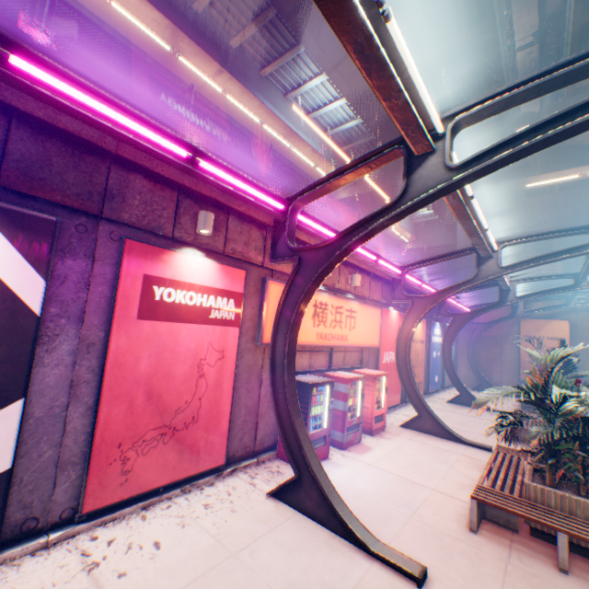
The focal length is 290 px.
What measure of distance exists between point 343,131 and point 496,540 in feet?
62.0

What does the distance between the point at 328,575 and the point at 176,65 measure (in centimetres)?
1680

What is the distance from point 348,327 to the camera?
33.6 feet

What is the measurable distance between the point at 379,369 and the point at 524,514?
766 cm

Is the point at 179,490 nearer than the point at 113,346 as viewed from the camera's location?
No

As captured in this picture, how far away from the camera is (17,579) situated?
11.8ft

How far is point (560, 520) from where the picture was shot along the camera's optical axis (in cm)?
479

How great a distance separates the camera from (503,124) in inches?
611

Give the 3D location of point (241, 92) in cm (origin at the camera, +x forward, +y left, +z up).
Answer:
(1354, 243, 929)

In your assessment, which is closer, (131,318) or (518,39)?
(131,318)

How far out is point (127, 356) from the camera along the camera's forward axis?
492 centimetres

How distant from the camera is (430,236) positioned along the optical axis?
30688 millimetres

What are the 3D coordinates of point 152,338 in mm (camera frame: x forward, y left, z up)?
(5238, 2529, -778)

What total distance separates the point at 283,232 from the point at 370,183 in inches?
619

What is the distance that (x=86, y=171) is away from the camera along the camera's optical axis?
15.1ft

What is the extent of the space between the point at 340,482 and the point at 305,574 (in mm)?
2742

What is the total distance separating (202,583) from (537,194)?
34.6 meters

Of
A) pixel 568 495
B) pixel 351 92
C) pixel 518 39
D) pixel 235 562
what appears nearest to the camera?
pixel 235 562

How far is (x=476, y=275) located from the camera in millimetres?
10383

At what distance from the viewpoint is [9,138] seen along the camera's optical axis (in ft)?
12.9

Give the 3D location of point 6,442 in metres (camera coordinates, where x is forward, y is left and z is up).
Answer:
(3.81, 3.72, -1.91)

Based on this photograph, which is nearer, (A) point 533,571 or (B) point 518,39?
(A) point 533,571

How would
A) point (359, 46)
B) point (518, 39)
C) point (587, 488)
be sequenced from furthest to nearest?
point (518, 39) → point (587, 488) → point (359, 46)
